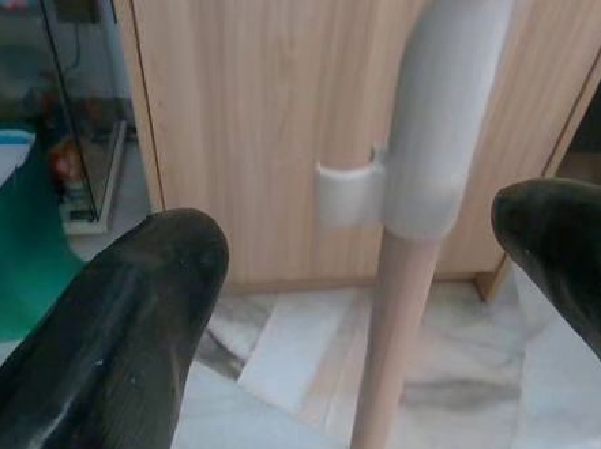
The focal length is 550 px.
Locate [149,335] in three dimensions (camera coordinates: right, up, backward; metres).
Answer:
(-0.018, -0.014, -0.068)

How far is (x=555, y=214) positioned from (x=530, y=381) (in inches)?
36.24

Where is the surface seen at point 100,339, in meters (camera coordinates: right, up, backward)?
(-0.022, -0.013, -0.062)

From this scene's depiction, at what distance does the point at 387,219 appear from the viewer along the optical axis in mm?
132

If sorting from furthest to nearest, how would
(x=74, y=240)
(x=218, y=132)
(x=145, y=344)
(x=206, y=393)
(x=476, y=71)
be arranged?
(x=74, y=240) > (x=206, y=393) > (x=218, y=132) > (x=476, y=71) > (x=145, y=344)

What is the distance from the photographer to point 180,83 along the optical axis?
0.639 m

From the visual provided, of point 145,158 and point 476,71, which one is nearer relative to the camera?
point 476,71

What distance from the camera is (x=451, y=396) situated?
877 mm

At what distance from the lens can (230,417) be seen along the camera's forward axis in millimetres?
836

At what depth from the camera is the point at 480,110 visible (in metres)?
0.109

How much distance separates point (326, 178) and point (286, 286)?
0.821 metres

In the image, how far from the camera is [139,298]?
0.225 ft

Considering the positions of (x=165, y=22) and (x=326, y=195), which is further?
(x=165, y=22)

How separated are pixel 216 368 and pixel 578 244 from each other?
0.859m

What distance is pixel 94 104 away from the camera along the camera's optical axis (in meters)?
1.070

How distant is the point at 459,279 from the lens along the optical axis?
3.383 ft

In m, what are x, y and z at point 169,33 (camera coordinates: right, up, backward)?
(-0.139, 0.204, -0.596)

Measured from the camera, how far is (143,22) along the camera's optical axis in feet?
1.920

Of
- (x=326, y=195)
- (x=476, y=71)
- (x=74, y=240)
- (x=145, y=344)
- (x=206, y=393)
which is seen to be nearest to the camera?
(x=145, y=344)

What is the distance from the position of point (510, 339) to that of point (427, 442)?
26.0cm

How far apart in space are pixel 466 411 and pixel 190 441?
1.406 ft

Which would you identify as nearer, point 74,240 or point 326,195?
point 326,195

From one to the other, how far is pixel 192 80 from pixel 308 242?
1.049 ft
